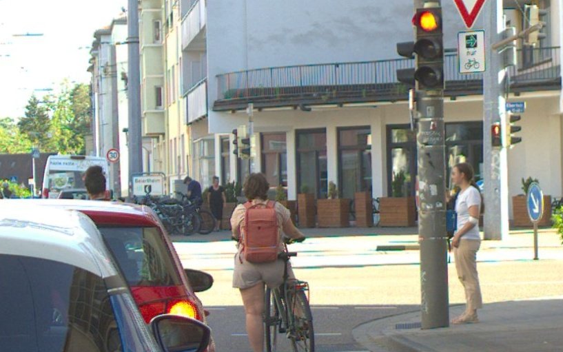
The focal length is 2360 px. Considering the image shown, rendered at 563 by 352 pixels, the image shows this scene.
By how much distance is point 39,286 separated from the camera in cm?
594

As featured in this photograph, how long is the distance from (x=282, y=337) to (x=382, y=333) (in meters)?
3.95

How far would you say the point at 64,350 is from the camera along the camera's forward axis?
5.80 metres

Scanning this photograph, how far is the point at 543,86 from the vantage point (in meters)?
64.0

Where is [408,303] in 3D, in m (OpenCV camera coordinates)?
(1.54, 1.54, 28.71)

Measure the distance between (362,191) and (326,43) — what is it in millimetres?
5083

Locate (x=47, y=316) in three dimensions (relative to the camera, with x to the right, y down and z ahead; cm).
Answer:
(-57, 34, 579)

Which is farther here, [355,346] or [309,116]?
[309,116]

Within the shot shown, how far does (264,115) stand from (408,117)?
5576 millimetres

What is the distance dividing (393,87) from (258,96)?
8.04 m

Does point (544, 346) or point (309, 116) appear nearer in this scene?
point (544, 346)

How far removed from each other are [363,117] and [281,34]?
413 centimetres

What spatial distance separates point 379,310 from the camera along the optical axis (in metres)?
27.5

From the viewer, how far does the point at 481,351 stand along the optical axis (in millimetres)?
19497

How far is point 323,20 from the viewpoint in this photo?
7411 cm

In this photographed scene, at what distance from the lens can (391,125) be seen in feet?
232

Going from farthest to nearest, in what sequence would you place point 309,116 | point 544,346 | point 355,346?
point 309,116 > point 355,346 > point 544,346

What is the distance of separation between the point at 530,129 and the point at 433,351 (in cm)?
3849

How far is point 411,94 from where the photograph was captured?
66200mm

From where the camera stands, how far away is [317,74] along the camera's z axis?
243 feet

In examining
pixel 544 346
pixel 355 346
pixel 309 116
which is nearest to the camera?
pixel 544 346

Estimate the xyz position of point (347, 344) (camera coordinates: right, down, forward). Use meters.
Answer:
(0.64, 1.62, 22.86)
